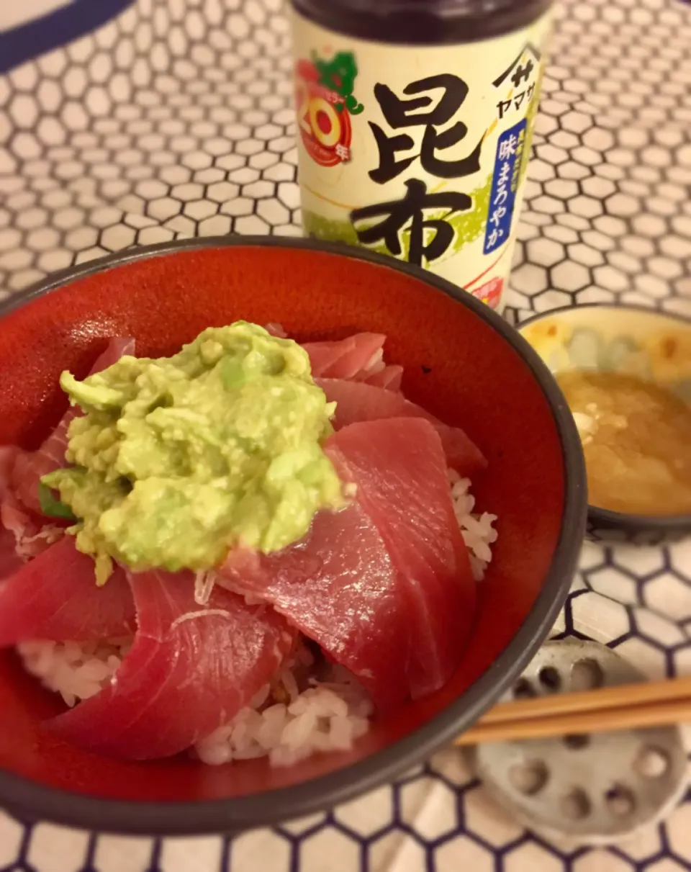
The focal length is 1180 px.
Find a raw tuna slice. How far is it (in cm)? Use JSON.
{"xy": [414, 536], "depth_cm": 29.8}
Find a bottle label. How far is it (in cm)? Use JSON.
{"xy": [417, 147], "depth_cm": 31.2}
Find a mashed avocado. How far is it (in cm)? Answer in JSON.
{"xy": [196, 451], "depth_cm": 28.7}
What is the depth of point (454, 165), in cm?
31.7
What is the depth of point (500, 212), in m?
0.337
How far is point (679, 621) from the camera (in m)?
0.325
